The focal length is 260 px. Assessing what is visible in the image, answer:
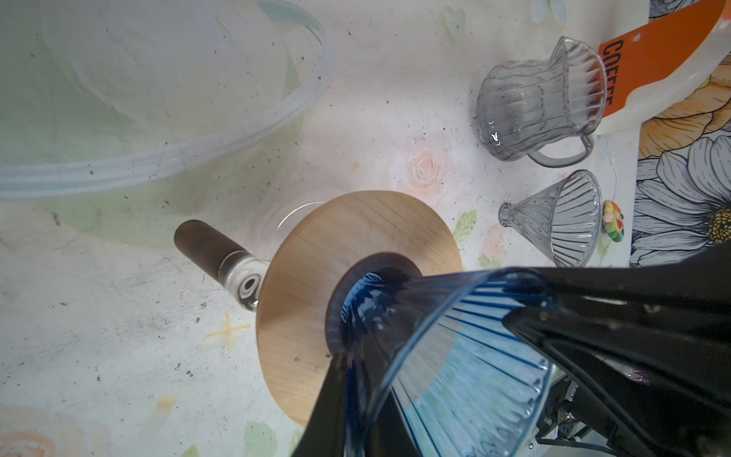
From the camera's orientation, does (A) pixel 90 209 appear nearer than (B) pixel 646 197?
Yes

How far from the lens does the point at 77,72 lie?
16.2cm

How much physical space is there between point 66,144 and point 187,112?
0.072 metres

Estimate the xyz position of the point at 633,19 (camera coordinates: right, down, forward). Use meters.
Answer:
(0.504, -0.340, 0.467)

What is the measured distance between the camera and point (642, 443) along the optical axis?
3.65 inches

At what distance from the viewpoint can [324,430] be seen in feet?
0.198

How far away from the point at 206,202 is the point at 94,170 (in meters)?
0.066

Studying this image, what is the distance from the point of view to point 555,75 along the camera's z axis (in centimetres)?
24.3

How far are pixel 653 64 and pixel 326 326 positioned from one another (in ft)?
1.801

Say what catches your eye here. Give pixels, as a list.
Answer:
- glass pitcher (534, 99)
- clear dripper (562, 217)

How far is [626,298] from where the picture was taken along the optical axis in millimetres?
84

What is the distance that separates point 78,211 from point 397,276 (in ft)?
0.686

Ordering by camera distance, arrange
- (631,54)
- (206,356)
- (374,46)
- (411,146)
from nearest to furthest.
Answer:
(206,356), (374,46), (411,146), (631,54)

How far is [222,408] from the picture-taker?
0.220m

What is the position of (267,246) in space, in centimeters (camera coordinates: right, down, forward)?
(-7.7, 2.1, 22.3)

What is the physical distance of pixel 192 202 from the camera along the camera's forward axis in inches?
7.72

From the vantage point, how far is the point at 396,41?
0.851ft

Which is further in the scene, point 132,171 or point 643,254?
point 643,254
